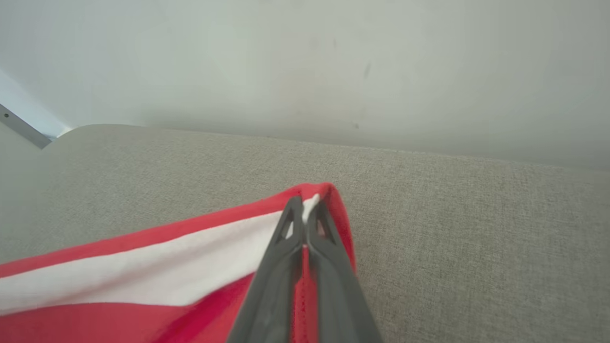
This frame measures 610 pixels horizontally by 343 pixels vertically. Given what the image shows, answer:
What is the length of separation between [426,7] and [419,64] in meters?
0.05

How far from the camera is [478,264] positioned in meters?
0.14

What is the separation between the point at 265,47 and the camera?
1.172 feet

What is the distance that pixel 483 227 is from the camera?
0.15m

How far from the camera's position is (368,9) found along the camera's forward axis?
0.896ft

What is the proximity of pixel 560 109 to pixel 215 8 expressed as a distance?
0.40 metres

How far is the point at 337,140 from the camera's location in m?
0.42

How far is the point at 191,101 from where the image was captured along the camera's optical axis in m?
0.50

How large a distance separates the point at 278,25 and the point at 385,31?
0.413ft

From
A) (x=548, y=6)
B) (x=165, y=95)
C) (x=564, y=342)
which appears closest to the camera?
(x=564, y=342)

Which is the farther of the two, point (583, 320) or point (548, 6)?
point (548, 6)

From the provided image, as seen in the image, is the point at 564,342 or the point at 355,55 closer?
the point at 564,342

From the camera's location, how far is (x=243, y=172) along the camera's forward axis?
260 millimetres

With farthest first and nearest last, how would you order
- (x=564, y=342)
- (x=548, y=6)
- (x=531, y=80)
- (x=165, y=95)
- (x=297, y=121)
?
(x=165, y=95) > (x=297, y=121) > (x=531, y=80) > (x=548, y=6) > (x=564, y=342)

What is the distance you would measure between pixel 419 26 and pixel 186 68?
1.156 feet

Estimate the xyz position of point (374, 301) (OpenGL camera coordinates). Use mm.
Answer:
(39, -73, -142)

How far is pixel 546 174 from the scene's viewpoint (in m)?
0.17

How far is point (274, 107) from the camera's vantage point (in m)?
0.43

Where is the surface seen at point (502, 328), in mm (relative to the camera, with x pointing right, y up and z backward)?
(94, -74, -114)

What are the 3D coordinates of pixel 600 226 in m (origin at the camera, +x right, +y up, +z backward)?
(0.164, -0.030, -0.132)

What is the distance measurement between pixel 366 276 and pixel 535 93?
257 mm

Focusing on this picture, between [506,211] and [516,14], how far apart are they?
0.18 metres

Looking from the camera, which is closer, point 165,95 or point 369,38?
point 369,38
